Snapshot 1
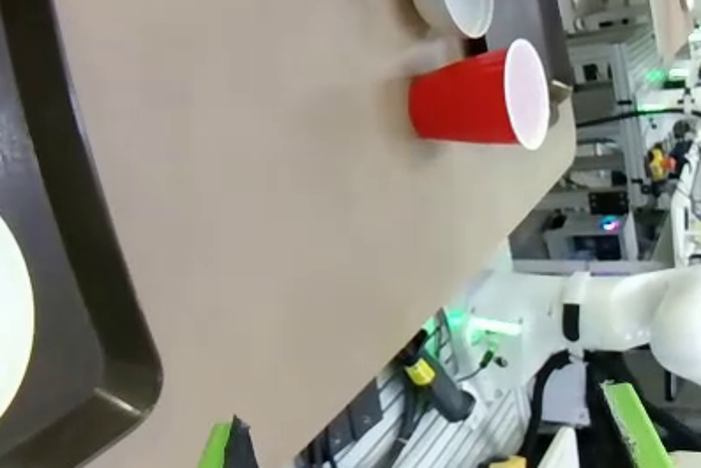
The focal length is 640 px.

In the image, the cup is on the right.
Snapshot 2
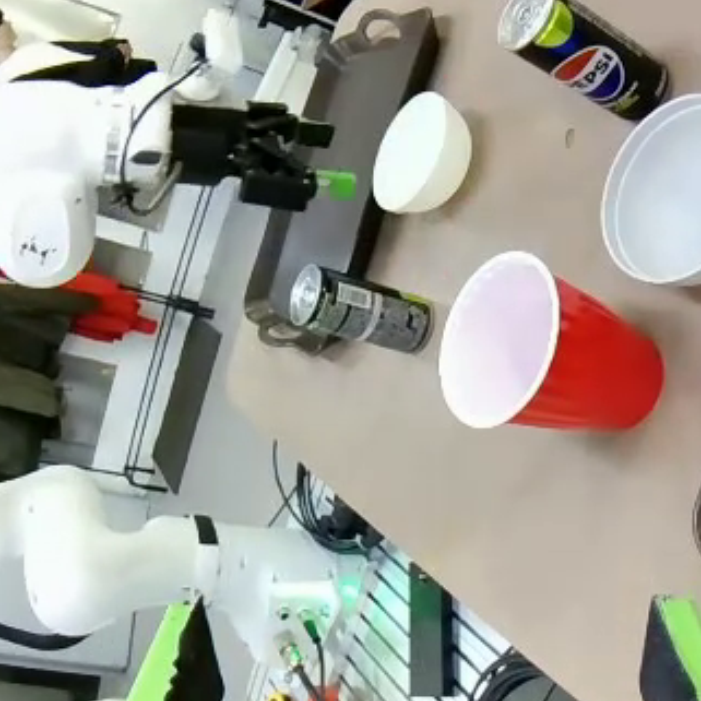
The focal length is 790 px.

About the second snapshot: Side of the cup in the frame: right.
